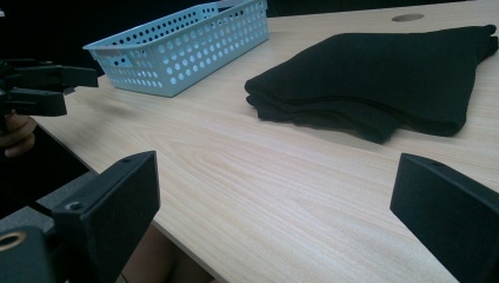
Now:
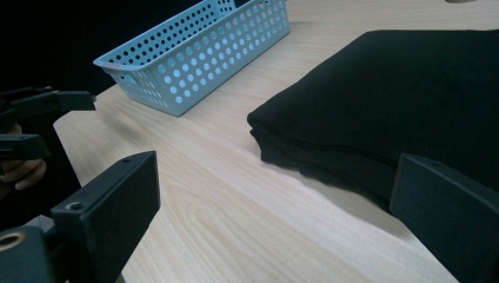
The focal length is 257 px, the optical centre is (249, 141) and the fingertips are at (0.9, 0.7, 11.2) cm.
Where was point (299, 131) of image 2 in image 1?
[291, 93]
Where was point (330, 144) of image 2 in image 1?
[318, 97]
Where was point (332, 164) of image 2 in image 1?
[322, 107]
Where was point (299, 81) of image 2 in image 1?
[287, 61]
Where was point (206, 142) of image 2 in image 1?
[203, 112]
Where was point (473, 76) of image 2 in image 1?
[418, 55]
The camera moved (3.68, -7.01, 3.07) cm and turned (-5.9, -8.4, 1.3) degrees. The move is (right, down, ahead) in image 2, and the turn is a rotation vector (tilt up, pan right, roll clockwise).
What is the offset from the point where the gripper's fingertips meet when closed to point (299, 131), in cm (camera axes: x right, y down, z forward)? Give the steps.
In image 1: (291, 93)
Lens distortion: small
Without the rotation = (291, 93) rotated by (5.9, 8.4, -1.3) degrees = (331, 61)
Disparity in y = 61 − 131 = -70 px
Pixels from centre = 61 − 141 = -80 px
Depth = (focal length × move down − pixels from centre × move ahead) / disparity = (257 × (-7.01) − (-80) × 3.07) / (-70) = (-1801.57 − (-245.6)) / (-70) = -1555.97 / (-70) = 22.2 cm
Right of the camera = (x − centre x) × depth / focal length = (299 − 249) × 22.2 / 257 = 4.3 cm
Down from the camera = (y − centre y) × depth / focal length = (131 − 141) × 22.2 / 257 = -0.9 cm
From the fingertips = (right, down, depth) − fingertips = (4.3, -0.9, 22.2) − (0.9, 0.7, 11.2) = (3.4, -1.6, 11.0) cm
Would the fingertips close on that exact spot? no
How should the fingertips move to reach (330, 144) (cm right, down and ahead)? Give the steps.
In image 1: (318, 97)
Lens distortion: small
Without the rotation = (318, 97) rotated by (5.9, 8.4, -1.3) degrees = (361, 64)
Disparity in y = 64 − 144 = -80 px
Pixels from centre = 64 − 141 = -77 px
Depth = (focal length × move down − pixels from centre × move ahead) / disparity = (257 × (-7.01) − (-77) × 3.07) / (-80) = (-1801.57 − (-236.39)) / (-80) = -1565.18 / (-80) = 19.6 cm
Right of the camera = (x − centre x) × depth / focal length = (330 − 249) × 19.6 / 257 = 6.2 cm
Down from the camera = (y − centre y) × depth / focal length = (144 − 141) × 19.6 / 257 = 0.2 cm
From the fingertips = (right, down, depth) − fingertips = (6.2, 0.2, 19.6) − (0.9, 0.7, 11.2) = (5.3, -0.5, 8.4) cm
Would the fingertips close on that exact spot? no
